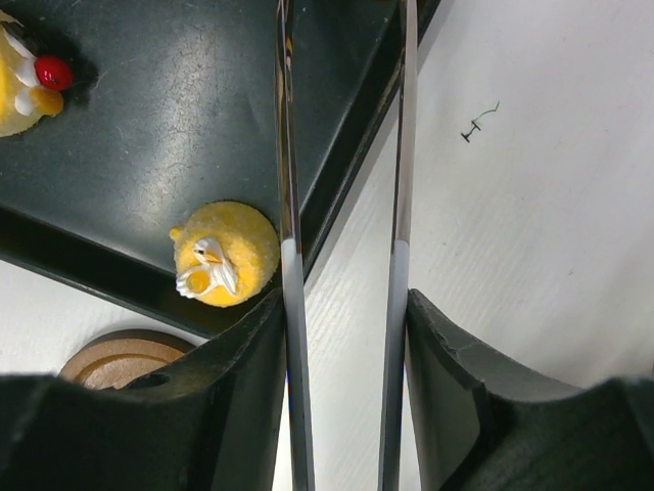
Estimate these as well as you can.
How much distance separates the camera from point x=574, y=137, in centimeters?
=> 22.2 cm
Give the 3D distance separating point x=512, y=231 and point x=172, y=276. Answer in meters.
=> 0.194 m
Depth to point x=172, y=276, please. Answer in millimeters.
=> 256 mm
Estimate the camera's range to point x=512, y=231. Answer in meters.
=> 0.241 m
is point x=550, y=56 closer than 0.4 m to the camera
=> Yep
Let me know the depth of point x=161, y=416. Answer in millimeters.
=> 48 mm
